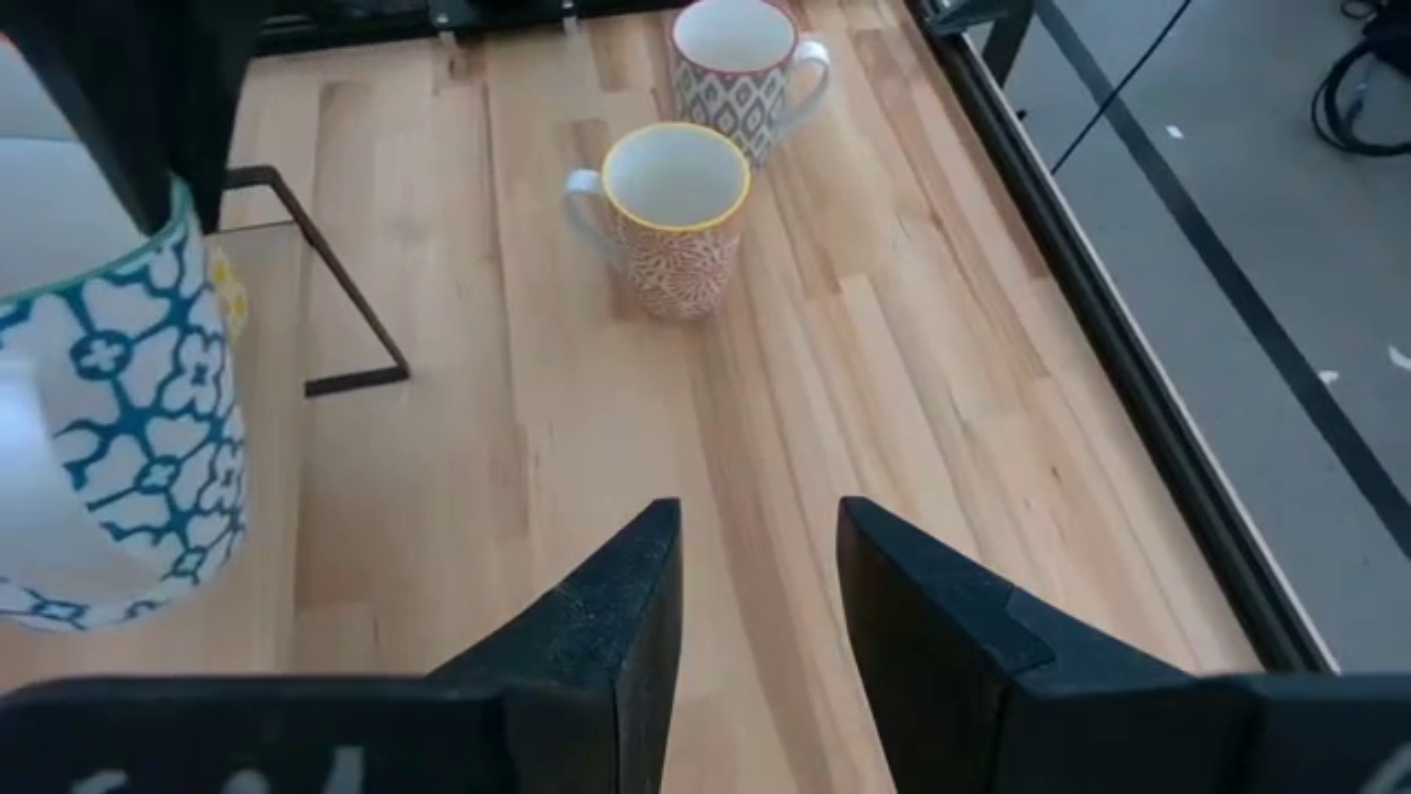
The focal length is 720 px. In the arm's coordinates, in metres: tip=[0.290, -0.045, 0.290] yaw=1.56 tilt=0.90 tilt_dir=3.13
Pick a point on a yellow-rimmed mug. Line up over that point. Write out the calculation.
Yellow-rimmed mug: pixel (673, 179)
Where the gripper would land: (717, 744)
Error right in the picture ≈ -0.028 m
Error up in the picture ≈ 0.303 m
Picture right, in the arm's axes = (cos(yaw), sin(yaw)) = (cos(1.56), sin(1.56)) = (0.011, 1.000)
Picture up, in the arm's axes = (-sin(yaw), cos(yaw)) = (-1.000, 0.011)
Move = error right · picture right + error up · picture up = -0.028 · (0.011, 1.000) + 0.303 · (-1.000, 0.011) = (-0.303, -0.025) m
Target = tip + move = (0.290, -0.045) + (-0.303, -0.025) = (-0.013, -0.070) m
Distance to move = √((-0.303)² + (-0.025)²) = 0.304 m
Lined up to begin with (within 0.02 m)? 0.304 ≥ 0.02, so no
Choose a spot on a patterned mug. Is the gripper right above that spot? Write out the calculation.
Patterned mug: pixel (120, 411)
Where the gripper would land: (717, 744)
Error right in the picture ≈ -0.139 m
Error up in the picture ≈ 0.038 m
Picture right, in the arm's axes = (cos(yaw), sin(yaw)) = (cos(1.56), sin(1.56)) = (0.011, 1.000)
Picture up, in the arm's axes = (-sin(yaw), cos(yaw)) = (-1.000, 0.011)
Move = error right · picture right + error up · picture up = -0.139 · (0.011, 1.000) + 0.038 · (-1.000, 0.011) = (-0.040, -0.139) m
Target = tip + move = (0.290, -0.045) + (-0.040, -0.139) = (0.250, -0.184) m
Distance to move = √((-0.040)² + (-0.139)²) = 0.145 m
Lined up (within 0.02 m)? 0.145 ≥ 0.02, so no
